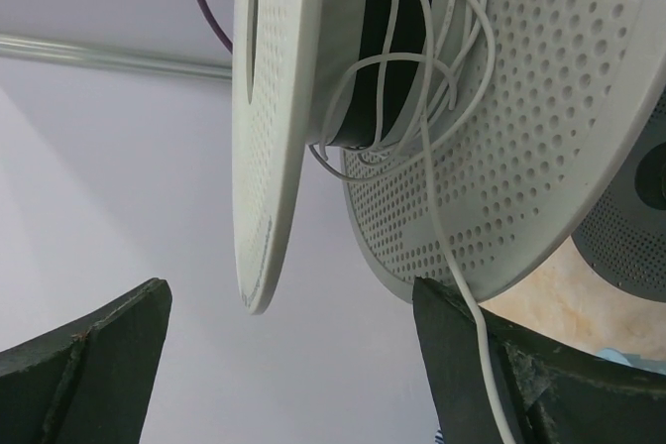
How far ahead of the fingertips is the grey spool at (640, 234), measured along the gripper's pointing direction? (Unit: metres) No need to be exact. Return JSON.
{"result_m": 0.15}

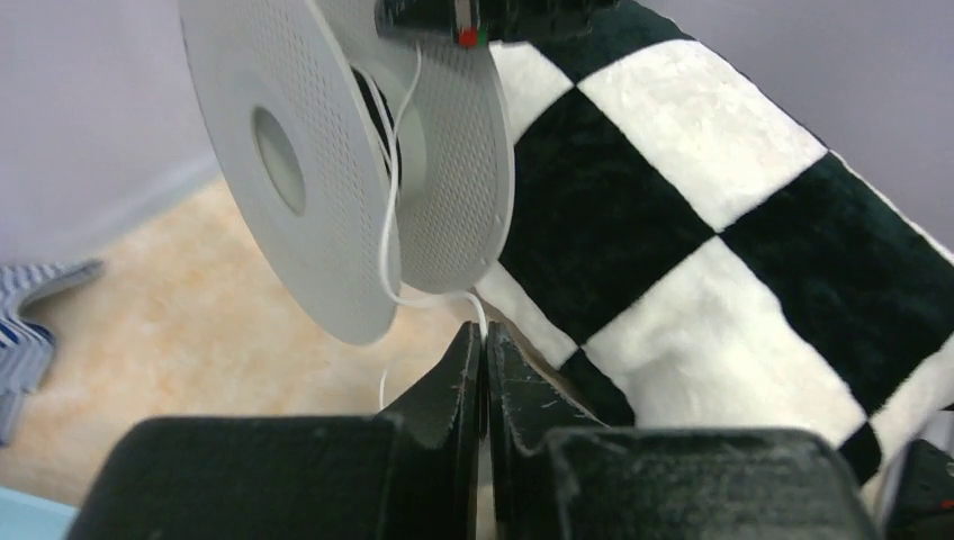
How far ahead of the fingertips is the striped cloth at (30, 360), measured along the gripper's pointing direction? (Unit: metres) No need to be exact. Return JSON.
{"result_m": 0.11}

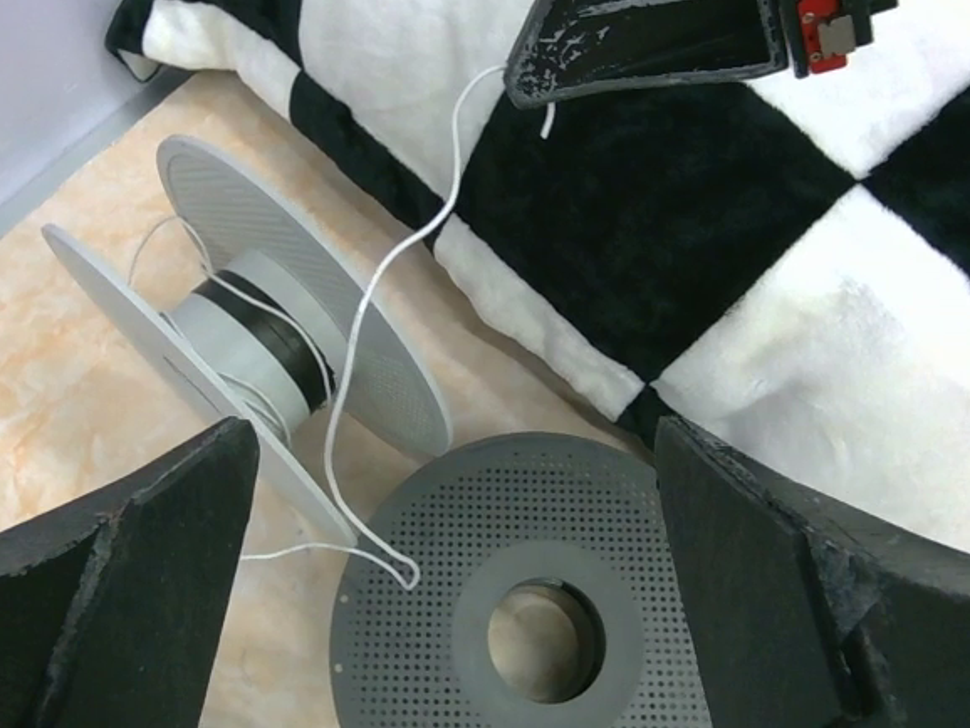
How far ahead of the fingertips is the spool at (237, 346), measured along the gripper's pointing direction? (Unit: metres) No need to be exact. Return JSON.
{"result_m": 0.12}

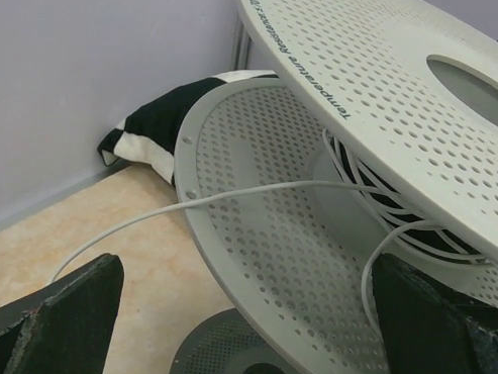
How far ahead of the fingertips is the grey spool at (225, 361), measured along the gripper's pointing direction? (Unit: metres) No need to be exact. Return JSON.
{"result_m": 0.09}

